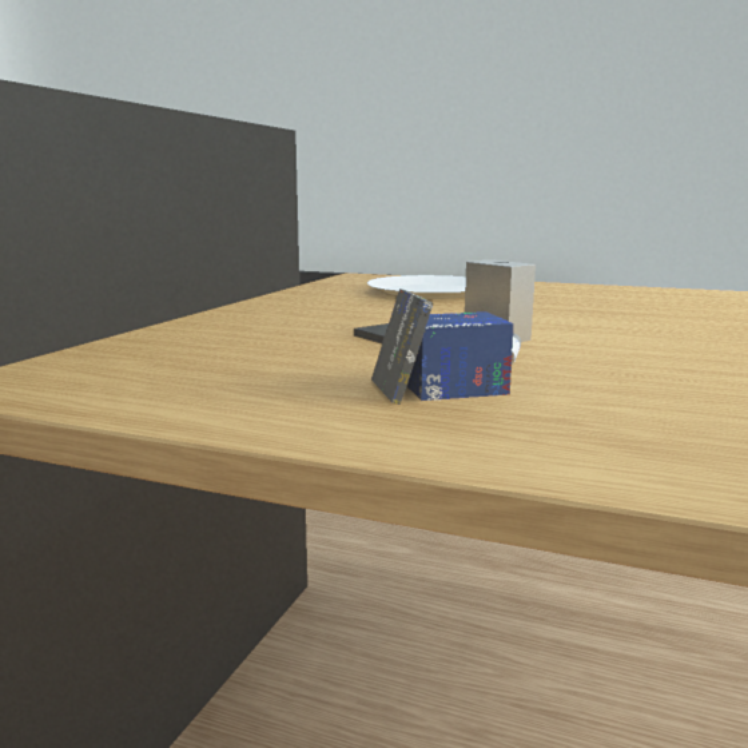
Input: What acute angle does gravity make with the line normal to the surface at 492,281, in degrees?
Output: Approximately 90°.
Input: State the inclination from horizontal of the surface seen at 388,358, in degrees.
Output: Approximately 72°.
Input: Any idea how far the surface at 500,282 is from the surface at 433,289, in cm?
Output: Approximately 37.0 cm.
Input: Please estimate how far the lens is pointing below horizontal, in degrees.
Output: Approximately 15°.
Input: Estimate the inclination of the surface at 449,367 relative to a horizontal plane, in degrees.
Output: Approximately 90°.
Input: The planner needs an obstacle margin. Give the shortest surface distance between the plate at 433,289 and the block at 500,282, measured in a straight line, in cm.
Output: Approximately 19.7 cm.
